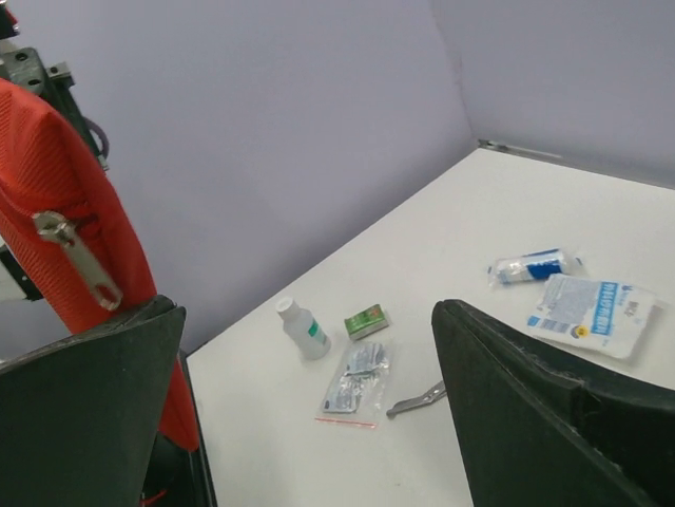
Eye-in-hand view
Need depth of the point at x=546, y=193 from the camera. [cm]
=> ~71.4 centimetres.
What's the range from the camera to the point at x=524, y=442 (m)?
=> ~0.089 metres.
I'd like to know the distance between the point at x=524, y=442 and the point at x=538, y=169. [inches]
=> ~30.3 inches.
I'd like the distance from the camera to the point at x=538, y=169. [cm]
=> ~77.5 centimetres.
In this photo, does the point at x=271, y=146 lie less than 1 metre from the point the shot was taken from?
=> Yes.
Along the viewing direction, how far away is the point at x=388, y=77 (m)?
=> ~0.847 metres.
